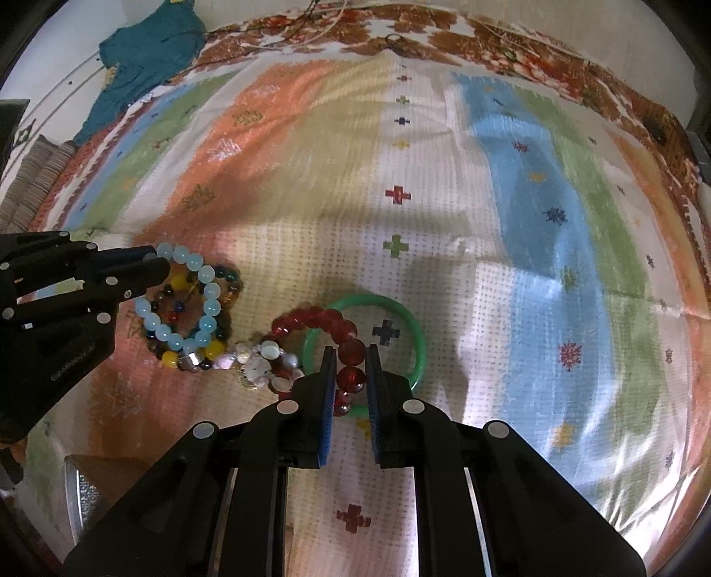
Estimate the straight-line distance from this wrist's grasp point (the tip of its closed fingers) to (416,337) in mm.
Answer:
44

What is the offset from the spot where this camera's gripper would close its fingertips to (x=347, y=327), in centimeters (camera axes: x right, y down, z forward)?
(-0.5, -1.8, 0.5)

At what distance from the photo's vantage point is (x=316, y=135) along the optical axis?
0.794ft

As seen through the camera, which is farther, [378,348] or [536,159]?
[536,159]

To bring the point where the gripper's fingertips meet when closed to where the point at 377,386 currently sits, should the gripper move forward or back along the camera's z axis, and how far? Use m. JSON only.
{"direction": "back", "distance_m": 0.040}

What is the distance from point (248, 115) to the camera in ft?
0.892

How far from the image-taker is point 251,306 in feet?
0.578

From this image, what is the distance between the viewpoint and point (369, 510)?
0.376 ft

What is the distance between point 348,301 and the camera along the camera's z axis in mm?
170

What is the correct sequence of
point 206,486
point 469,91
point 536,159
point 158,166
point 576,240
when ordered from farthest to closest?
point 469,91 > point 158,166 > point 536,159 > point 576,240 > point 206,486

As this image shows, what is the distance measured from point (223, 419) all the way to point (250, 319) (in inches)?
2.76

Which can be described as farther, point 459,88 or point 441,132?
point 459,88

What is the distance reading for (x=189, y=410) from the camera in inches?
5.83

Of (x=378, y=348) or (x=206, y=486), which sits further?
(x=378, y=348)

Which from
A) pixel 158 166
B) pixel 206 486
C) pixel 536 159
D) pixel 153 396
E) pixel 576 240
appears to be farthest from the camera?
pixel 158 166

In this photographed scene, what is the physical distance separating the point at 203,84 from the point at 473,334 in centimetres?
59.3

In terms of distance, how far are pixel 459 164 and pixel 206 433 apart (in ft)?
0.839

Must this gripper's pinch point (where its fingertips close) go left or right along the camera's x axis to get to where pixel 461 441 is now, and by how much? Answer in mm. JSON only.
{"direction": "right", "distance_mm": 30}

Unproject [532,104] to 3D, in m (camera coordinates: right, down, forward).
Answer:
(0.279, -0.292, 0.286)

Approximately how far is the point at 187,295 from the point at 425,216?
0.190 meters

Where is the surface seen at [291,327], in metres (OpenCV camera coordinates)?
(-0.038, 0.023, 0.163)

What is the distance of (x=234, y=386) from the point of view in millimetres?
155

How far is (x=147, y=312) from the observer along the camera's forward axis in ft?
0.444

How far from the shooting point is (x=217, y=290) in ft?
0.508

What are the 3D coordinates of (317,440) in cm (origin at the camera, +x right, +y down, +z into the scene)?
(-1.0, 4.1, 6.6)

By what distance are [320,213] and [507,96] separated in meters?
0.372

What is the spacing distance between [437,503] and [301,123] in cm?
32.1
